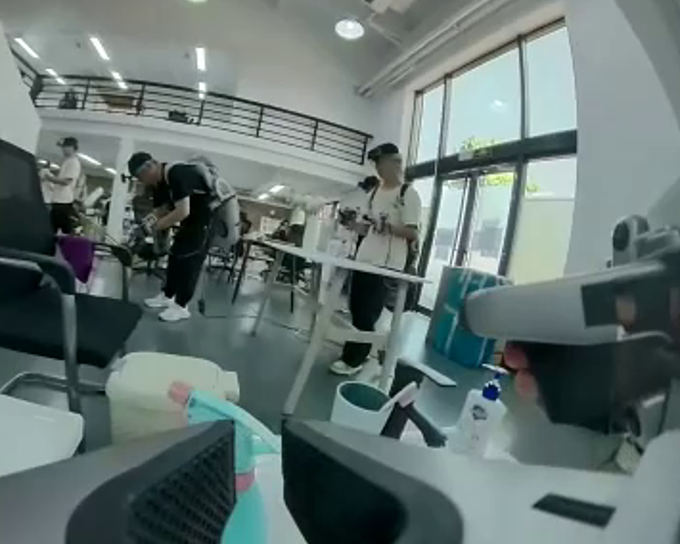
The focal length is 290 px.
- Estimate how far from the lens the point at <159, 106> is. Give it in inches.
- around 175.9 in
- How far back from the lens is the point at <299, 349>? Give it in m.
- around 2.069 m
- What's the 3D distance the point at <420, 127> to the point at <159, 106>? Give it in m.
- around 5.149 m
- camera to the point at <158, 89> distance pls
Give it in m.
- around 4.375 m
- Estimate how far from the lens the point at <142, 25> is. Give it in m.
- around 3.721 m
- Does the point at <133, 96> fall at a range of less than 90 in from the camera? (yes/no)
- no
